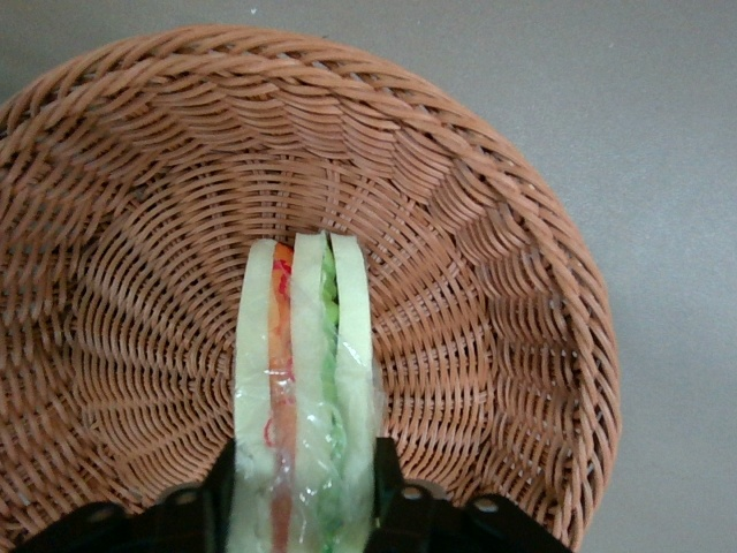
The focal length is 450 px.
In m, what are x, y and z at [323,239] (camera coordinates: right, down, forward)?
(-0.020, -0.018, 0.184)

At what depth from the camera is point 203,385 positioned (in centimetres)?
22.4

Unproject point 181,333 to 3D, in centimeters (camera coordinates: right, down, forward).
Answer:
(-9.3, 2.5, 21.8)

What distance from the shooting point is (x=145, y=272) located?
211mm

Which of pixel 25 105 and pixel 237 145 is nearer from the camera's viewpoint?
pixel 25 105

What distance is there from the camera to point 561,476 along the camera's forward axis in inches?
7.21

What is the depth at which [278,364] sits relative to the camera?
154mm

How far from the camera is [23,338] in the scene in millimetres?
208

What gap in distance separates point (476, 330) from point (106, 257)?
0.178 m

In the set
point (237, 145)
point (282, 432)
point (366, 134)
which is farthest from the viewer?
point (237, 145)

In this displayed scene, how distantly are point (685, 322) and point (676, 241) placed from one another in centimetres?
4.1

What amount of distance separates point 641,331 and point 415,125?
156 millimetres

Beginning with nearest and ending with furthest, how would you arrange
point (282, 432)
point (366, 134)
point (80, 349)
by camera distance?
1. point (282, 432)
2. point (366, 134)
3. point (80, 349)

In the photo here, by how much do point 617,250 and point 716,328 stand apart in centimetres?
6.4

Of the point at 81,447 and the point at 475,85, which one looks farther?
the point at 81,447

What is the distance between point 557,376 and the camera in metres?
0.179

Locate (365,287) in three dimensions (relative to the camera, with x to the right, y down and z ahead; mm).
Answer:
(-2, 2, 168)

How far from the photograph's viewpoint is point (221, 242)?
20.7cm

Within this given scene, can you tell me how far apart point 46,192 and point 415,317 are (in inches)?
6.46

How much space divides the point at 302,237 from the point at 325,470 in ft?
0.298

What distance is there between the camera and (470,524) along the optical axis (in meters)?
0.106

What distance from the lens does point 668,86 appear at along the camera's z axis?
7.55 inches
